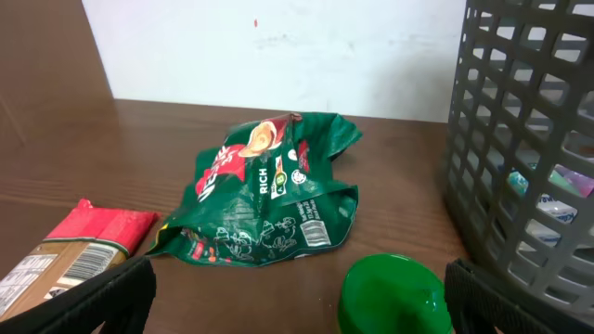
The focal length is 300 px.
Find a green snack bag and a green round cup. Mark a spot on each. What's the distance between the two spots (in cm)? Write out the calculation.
Green snack bag: pixel (264, 212), depth ≈ 27.2 cm
Green round cup: pixel (393, 301), depth ≈ 18.1 cm
Difference in the image plane ≈ 9.6 cm
Depth difference = 27.2 - 18.1 = 9.1 cm
Total distance = √(difference in the image plane² + depth difference²) = √(9.6² + 9.1²) = 13.2 cm
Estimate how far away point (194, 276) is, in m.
0.290
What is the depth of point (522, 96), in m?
0.204
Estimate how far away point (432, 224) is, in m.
0.351
